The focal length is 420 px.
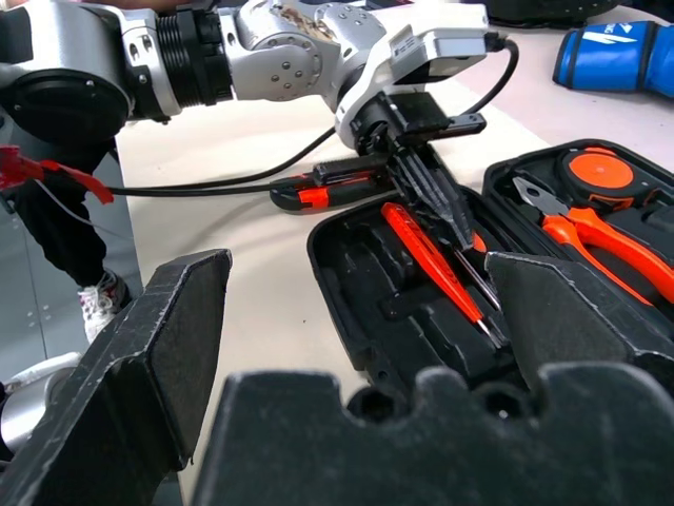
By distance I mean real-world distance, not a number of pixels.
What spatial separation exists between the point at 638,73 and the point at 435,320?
39.2 cm

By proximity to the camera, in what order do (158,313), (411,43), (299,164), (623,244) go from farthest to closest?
(299,164)
(623,244)
(411,43)
(158,313)

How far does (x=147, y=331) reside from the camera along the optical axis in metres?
0.062

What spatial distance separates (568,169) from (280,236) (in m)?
0.232

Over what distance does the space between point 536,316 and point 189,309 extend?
0.065 m

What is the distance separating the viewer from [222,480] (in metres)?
0.043

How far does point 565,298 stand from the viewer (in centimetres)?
7.1

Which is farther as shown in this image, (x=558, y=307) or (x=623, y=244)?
(x=623, y=244)

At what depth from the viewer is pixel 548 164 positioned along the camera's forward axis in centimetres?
34.2

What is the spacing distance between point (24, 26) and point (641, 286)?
39.3cm

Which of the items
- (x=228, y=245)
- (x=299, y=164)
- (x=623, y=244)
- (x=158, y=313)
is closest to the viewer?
(x=158, y=313)

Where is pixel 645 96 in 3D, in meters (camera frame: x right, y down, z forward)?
(0.342, -0.169, 0.454)

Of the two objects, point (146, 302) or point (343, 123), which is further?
point (343, 123)

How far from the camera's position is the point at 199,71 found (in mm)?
263

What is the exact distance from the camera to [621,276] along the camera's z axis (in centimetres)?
26.5

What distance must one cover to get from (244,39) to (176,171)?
6.69 inches

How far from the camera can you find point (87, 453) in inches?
2.18

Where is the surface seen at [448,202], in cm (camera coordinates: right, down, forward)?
(7.2, -3.0, 26.2)

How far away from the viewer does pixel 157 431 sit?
0.208 feet

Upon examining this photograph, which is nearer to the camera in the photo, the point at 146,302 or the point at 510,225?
the point at 146,302

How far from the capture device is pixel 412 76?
9.65 inches

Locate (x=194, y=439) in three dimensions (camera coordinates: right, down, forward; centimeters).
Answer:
(-2.3, 3.2, 7.0)

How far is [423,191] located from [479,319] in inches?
3.43
